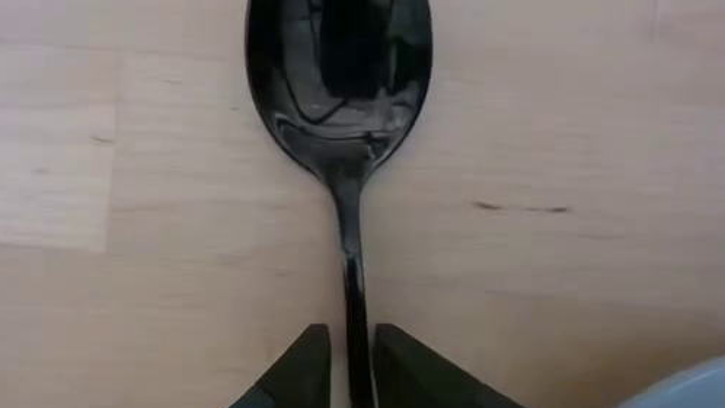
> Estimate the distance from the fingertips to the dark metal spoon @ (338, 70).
6.0 cm
